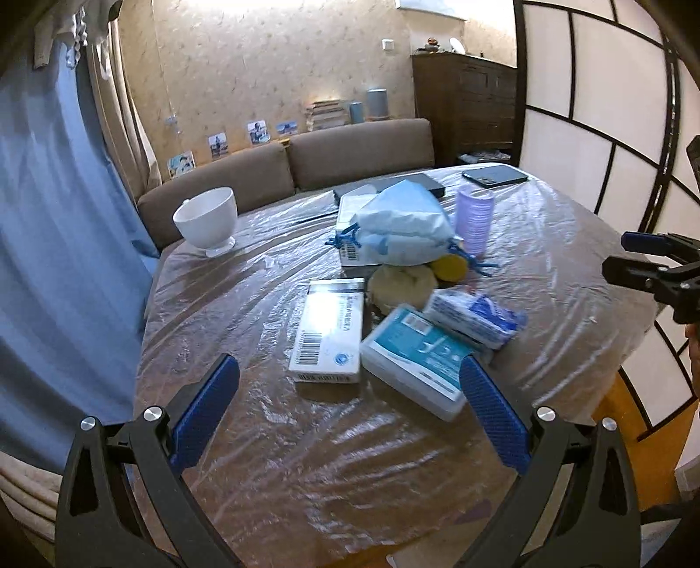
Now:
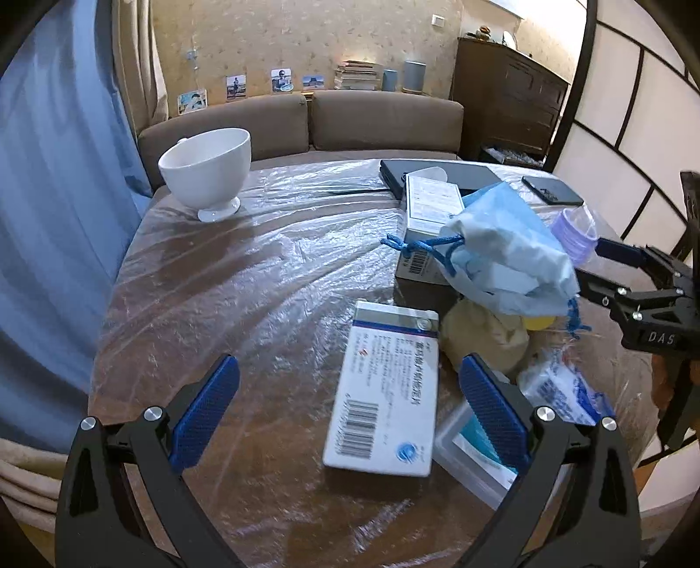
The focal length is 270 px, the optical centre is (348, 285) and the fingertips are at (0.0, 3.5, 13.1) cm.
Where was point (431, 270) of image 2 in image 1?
[361, 254]
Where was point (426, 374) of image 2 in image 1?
[354, 313]
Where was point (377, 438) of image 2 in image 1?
[321, 352]
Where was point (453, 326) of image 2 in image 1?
[373, 283]
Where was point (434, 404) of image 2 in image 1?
[360, 329]
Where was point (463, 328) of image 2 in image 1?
[379, 282]
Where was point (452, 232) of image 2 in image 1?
[353, 222]
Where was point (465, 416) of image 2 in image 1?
[379, 331]
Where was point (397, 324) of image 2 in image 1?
[334, 289]
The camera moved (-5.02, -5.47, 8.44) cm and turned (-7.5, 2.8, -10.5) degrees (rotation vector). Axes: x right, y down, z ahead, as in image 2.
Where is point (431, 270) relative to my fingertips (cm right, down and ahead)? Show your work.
Same point in image 1: (361, 254)
Lens distortion: small
With the camera's turn undone = (361, 254) rotated by (7.5, -2.8, 10.5) degrees = (357, 219)
Parallax in x = 357 - 431 = -74 px
Pixels from centre = 357 - 348 = 9 px
Depth = (focal length · move right - pixels from centre · move ahead) / parallax = (270 · (-5.02) - 9 · 8.44) / (-74) = (-1355.4 - 75.96) / (-74) = -1431.36 / (-74) = 19.3 cm
Right of the camera ≈ 6.1 cm
Down from the camera ≈ -1.1 cm
Offset = (right, down, depth) - fingertips = (6.1, -1.1, 19.3) - (0.0, 3.5, 13.1) = (6.1, -4.6, 6.2) cm
Between the fingers? no
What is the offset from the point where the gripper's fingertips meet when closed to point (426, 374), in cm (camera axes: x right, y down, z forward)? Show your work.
Same point in image 1: (354, 313)
Lens distortion: small
With the camera's turn undone = (354, 313) rotated by (7.5, -2.8, 10.5) degrees = (339, 277)
Parallax in y = 277 - 374 = -97 px
Pixels from centre = 277 - 285 = -8 px
Depth = (focal length · move down - pixels from centre · move ahead) / parallax = (270 · (-5.47) - (-8) · 8.44) / (-97) = (-1476.9 - (-67.52)) / (-97) = -1409.38 / (-97) = 14.5 cm
Right of the camera ≈ 4.5 cm
Down from the camera ≈ 5.2 cm
Offset = (right, down, depth) - fingertips = (4.5, 5.2, 14.5) - (0.0, 3.5, 13.1) = (4.5, 1.7, 1.4) cm
Between the fingers? no
